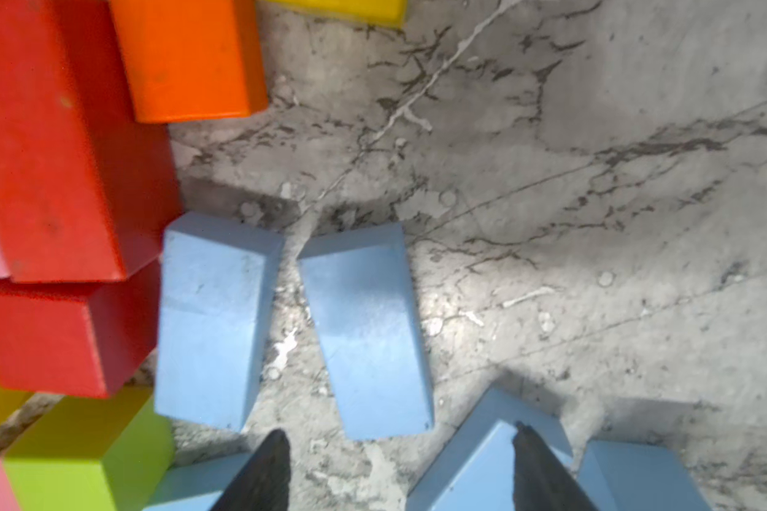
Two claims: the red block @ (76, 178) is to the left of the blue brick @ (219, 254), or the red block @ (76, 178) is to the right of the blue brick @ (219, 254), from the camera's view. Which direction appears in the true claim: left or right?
Left.
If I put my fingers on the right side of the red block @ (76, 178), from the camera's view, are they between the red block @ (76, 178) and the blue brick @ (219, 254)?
Yes.
